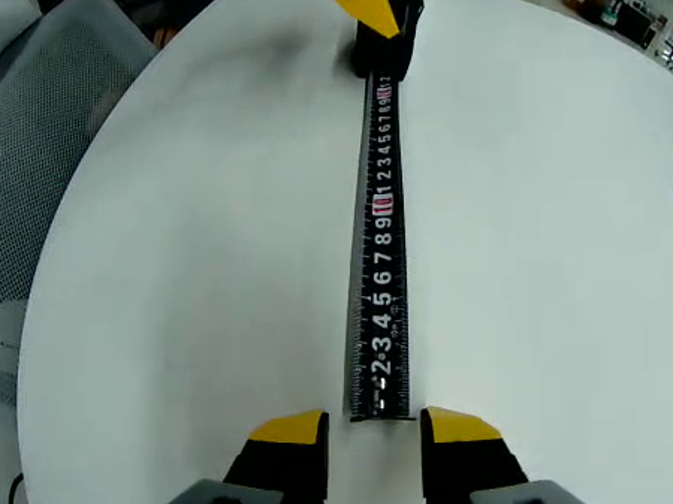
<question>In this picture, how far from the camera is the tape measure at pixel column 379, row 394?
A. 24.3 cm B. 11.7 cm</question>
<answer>B. 11.7 cm</answer>
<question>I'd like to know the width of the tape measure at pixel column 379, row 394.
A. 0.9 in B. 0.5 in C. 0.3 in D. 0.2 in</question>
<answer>A. 0.9 in</answer>
